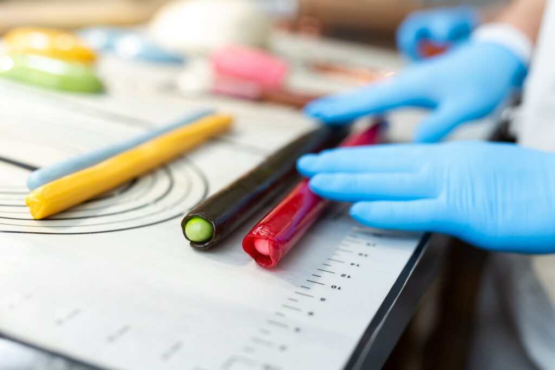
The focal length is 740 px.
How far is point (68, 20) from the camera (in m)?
0.925
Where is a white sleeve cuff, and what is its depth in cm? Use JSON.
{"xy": [507, 39], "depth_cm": 71.6}
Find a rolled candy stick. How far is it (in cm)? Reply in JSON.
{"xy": [253, 190], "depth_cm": 46.7}
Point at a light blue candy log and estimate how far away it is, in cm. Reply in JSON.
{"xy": [102, 153], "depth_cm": 49.1}
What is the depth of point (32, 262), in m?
0.407
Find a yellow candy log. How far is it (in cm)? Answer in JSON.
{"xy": [121, 167], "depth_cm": 48.2}
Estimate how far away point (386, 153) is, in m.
0.515
